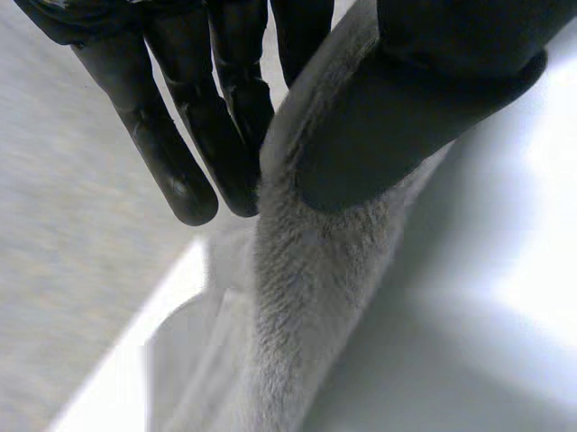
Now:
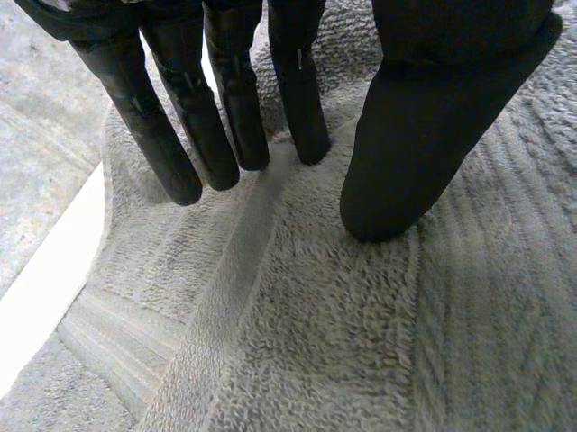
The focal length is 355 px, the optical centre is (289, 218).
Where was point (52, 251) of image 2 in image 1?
[182, 276]
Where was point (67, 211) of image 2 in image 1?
[194, 244]
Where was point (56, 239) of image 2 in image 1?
[185, 267]
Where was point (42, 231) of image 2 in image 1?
[179, 255]
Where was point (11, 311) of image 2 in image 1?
[155, 312]
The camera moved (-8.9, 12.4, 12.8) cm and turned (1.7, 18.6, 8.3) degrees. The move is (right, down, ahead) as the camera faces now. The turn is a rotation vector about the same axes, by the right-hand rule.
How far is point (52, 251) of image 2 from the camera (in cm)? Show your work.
In image 1: (182, 276)
Lens distortion: small
Without the rotation = (182, 276) rotated by (-1.7, -18.6, -8.3) degrees = (49, 325)
Shift in y = 325 − 251 = 74 px
Pixels from centre = 325 − 218 = 107 px
Depth = (focal length × move down − pixels from centre × move ahead) / shift = (355 × 12.4 − 107 × 12.8) / 74 = (4402 − 1369.6) / 74 = 3032.4 / 74 = 41.0 cm
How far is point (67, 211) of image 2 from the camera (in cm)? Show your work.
In image 1: (194, 244)
Lens distortion: small
Without the rotation = (194, 244) rotated by (-1.7, -18.6, -8.3) degrees = (60, 285)
Shift in y = 285 − 211 = 74 px
Pixels from centre = 285 − 218 = 67 px
Depth = (focal length × move down − pixels from centre × move ahead) / shift = (355 × 12.4 − 67 × 12.8) / 74 = (4402 − 857.6) / 74 = 3544.4 / 74 = 47.9 cm
